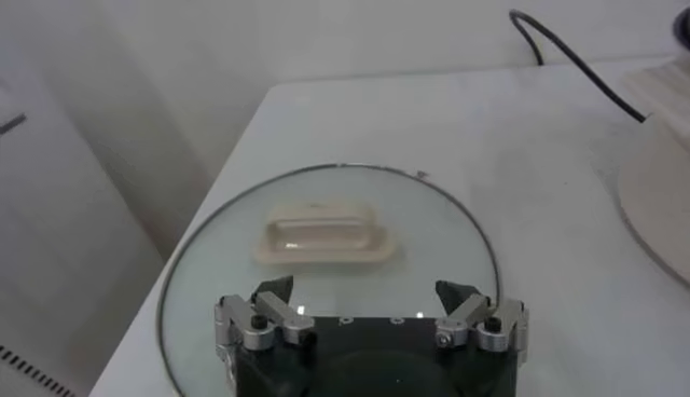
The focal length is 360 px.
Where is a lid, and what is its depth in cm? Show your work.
Position in the image: (444, 249)
Opposite edges: (159, 320), (462, 208)
Size in the image = √((462 - 159)² + (320 - 208)²) = 323 px
True size ≈ 28.5 cm
Depth = focal length · true size / size in the image = 360 · 28.5 / 323 = 31.8 cm
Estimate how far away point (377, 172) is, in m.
0.40
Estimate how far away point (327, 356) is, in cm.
13.6
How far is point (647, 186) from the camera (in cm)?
28.4
